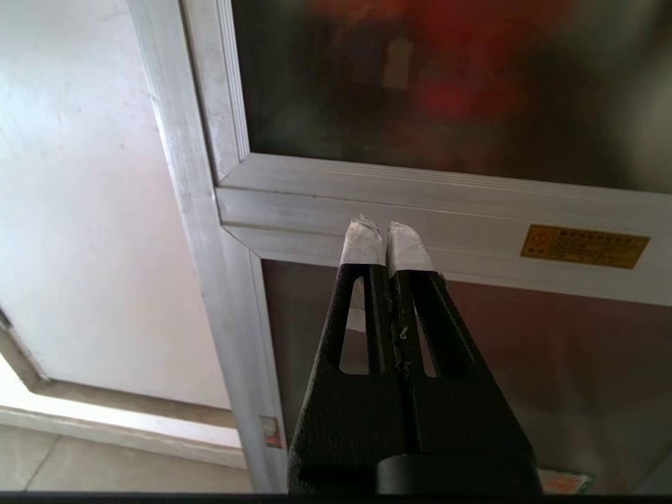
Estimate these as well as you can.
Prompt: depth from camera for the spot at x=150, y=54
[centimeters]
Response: 32.0 cm

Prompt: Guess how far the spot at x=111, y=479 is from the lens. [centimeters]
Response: 112.6 cm

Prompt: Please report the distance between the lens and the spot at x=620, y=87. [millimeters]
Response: 286 mm

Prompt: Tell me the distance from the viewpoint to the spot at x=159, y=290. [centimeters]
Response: 82.1 cm

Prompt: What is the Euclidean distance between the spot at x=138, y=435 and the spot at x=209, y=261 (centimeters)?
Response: 90.6 cm

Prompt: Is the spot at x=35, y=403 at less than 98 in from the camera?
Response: yes

